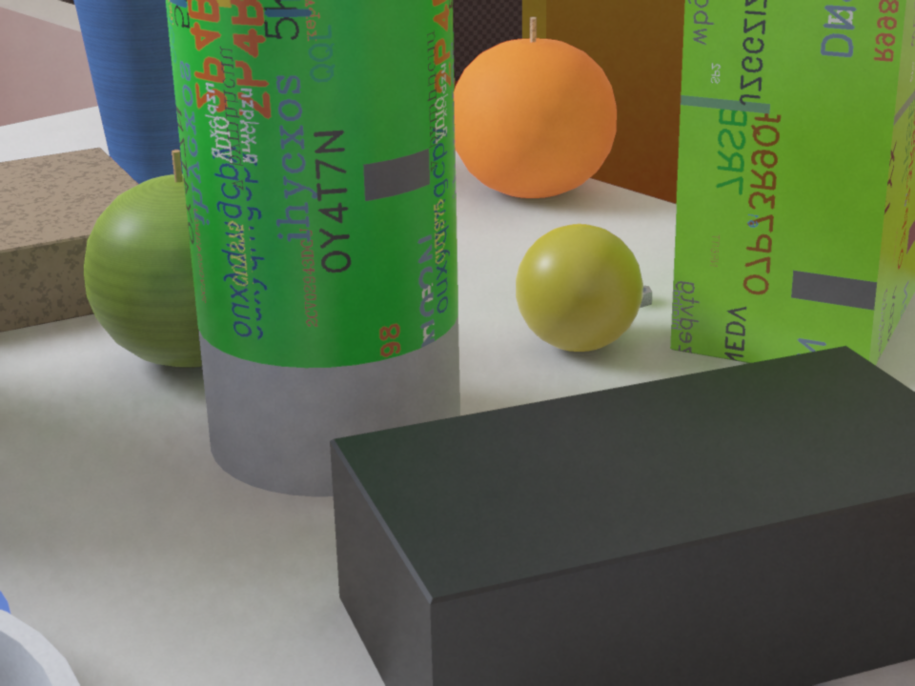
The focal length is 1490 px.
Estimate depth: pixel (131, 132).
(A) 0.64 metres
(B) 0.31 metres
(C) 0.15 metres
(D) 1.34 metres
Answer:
A
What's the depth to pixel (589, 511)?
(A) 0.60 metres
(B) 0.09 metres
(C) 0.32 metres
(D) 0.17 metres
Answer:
C
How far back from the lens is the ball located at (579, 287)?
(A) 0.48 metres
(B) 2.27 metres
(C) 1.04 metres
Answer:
A
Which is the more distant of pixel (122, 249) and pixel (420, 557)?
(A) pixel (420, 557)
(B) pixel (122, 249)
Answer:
B
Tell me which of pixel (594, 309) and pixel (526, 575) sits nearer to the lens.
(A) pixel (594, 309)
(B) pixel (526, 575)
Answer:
B
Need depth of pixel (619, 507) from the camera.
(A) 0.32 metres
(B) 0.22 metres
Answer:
A
